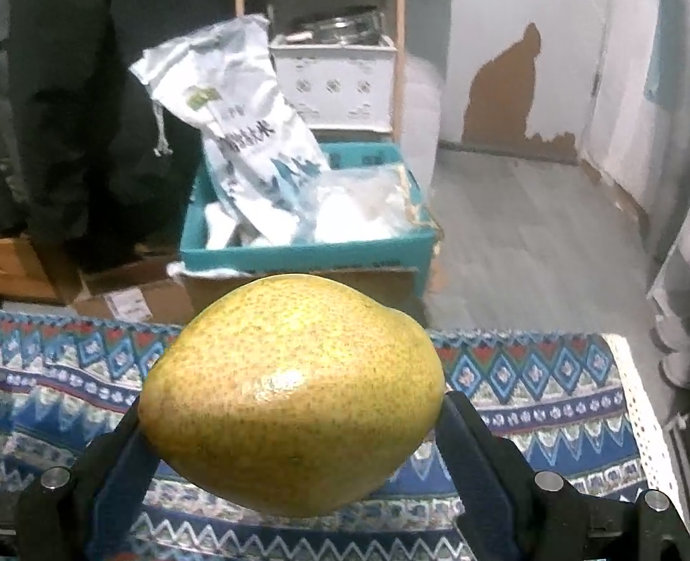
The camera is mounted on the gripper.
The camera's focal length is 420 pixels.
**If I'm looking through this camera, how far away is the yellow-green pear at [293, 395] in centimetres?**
Relative to the camera, the yellow-green pear at [293, 395] sits at a depth of 8.5 cm.

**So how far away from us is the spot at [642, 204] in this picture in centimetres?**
Measured from the camera, the spot at [642, 204] is 133.4 cm away.

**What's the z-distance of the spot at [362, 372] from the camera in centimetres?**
From the lens, the spot at [362, 372] is about 9.0 cm away.

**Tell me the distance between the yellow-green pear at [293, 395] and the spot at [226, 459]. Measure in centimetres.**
The distance from the yellow-green pear at [293, 395] to the spot at [226, 459] is 2.2 cm.

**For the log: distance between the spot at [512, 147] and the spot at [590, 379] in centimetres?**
As the crow flies, the spot at [512, 147] to the spot at [590, 379] is 152.7 cm.

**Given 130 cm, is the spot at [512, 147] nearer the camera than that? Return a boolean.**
false

